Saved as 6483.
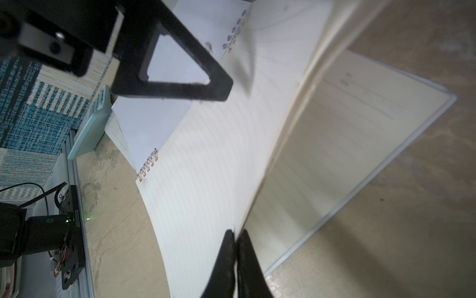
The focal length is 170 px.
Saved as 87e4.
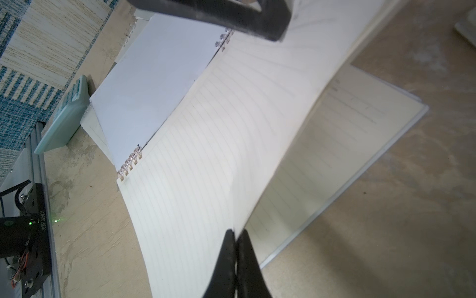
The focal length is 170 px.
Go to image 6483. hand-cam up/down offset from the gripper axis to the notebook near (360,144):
37mm up
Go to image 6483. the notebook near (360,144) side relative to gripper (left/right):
right
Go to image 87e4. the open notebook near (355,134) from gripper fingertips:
111mm
